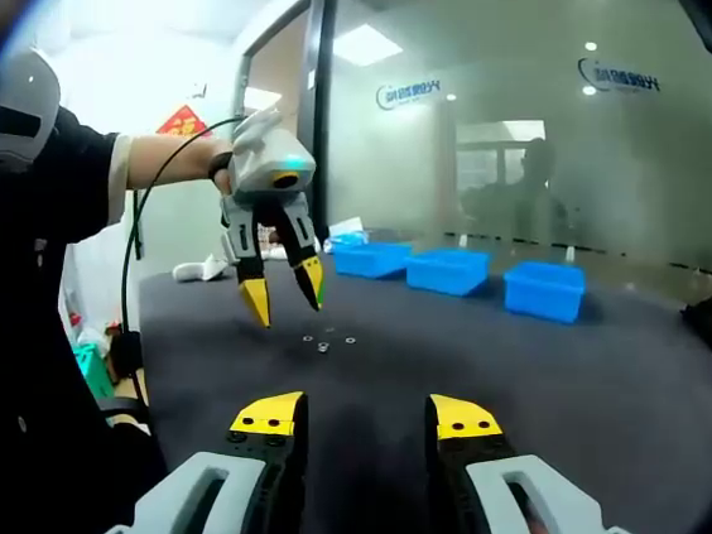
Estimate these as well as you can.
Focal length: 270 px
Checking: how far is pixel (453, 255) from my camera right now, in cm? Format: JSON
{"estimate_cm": 53.8}
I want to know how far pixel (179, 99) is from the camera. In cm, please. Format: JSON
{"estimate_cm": 126.6}
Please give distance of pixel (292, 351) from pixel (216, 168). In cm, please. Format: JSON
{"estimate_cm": 21.2}
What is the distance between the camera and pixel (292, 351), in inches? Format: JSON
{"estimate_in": 9.7}
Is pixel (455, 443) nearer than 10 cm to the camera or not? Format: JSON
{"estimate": true}
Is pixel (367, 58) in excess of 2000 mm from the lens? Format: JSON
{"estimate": false}
